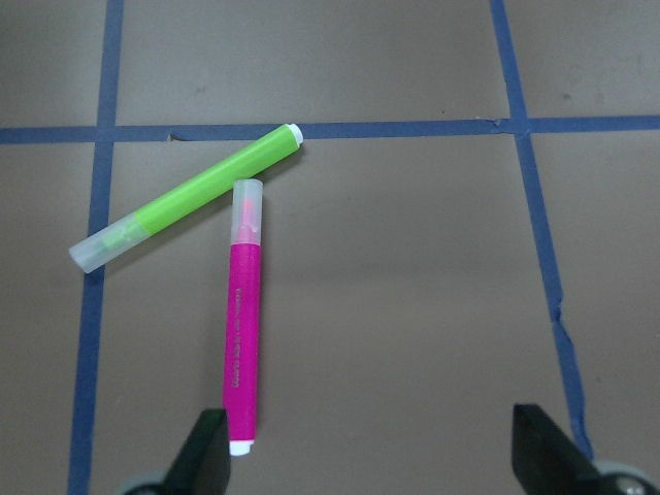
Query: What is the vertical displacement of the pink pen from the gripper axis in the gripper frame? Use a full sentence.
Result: Looking through the wrist camera, the vertical separation between the gripper's forward line and the pink pen is 7 mm up.
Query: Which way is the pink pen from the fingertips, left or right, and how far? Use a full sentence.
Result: The lateral move that lines the hand up with the pink pen is 55 mm to the left.
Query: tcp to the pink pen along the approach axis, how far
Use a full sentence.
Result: Projected onto the approach axis, the distance from the fingertips to the pink pen comes to 68 mm.
